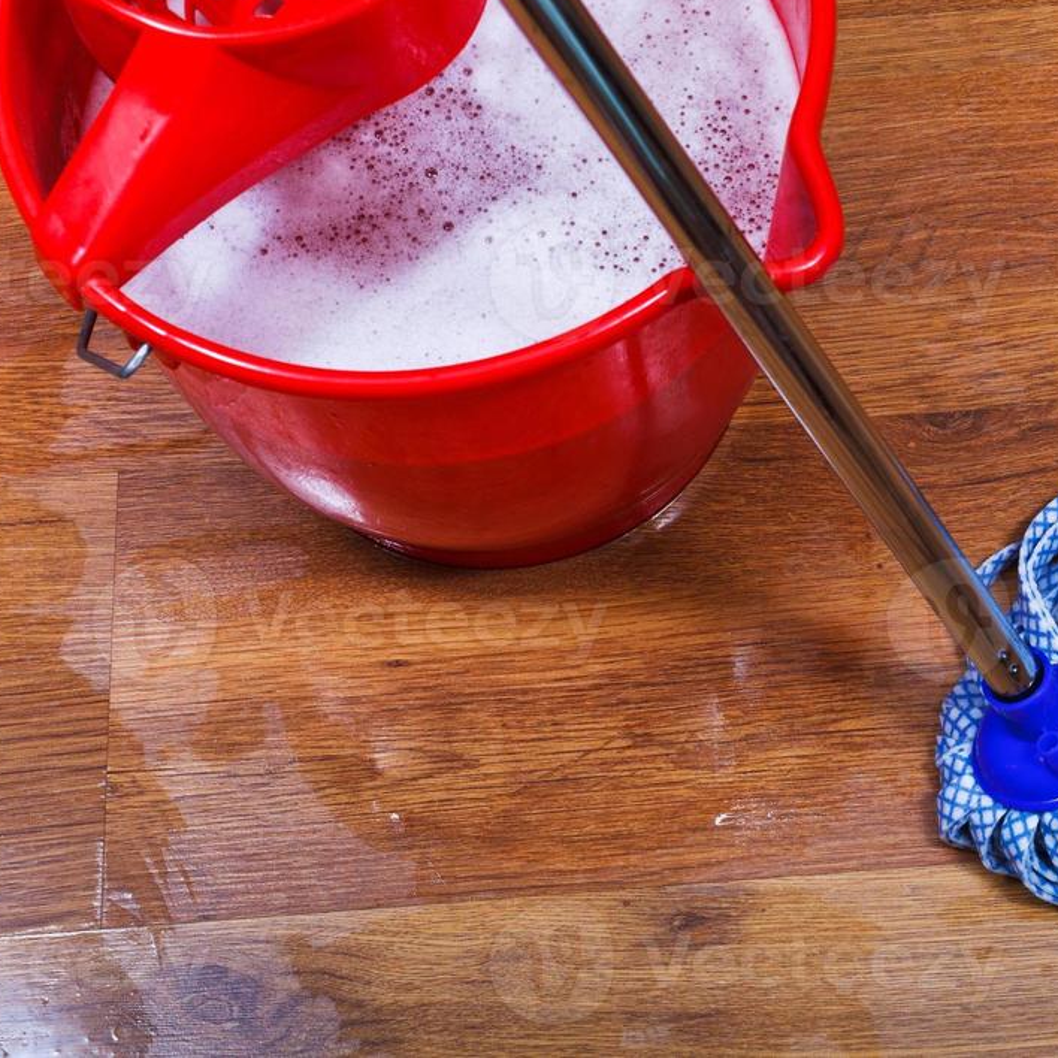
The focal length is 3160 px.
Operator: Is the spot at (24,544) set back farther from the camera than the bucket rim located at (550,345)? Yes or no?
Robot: Yes.
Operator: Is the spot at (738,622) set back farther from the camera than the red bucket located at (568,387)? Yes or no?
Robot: Yes.
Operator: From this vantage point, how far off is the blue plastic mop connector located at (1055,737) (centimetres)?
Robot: I'd estimate 122.8 centimetres.
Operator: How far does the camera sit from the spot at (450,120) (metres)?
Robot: It's about 1.186 metres away.
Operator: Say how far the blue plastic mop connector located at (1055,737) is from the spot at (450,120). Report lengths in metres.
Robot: Roughly 0.333 metres.
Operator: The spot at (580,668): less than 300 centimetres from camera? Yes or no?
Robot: Yes.
